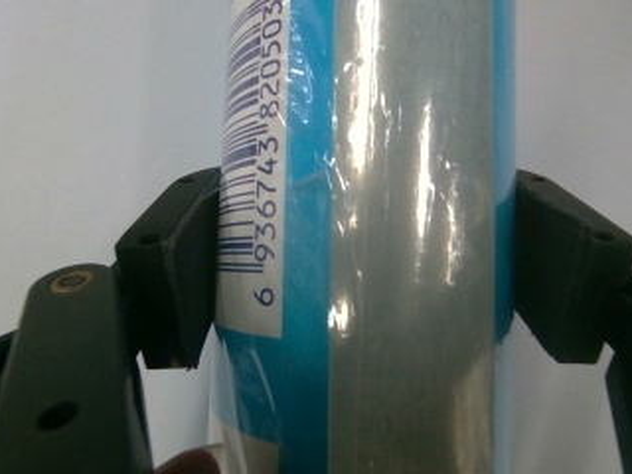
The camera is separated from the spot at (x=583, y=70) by 12.7 centimeters.
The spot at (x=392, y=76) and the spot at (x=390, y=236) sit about 2.8 centimeters from each other.
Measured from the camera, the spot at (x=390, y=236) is 7.3 centimeters away.
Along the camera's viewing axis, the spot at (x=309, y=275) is 7.5 centimeters out.
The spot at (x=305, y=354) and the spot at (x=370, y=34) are 5.7 centimeters apart.
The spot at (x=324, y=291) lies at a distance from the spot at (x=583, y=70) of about 11.4 centimeters.
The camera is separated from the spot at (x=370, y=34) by 7.5 centimeters.
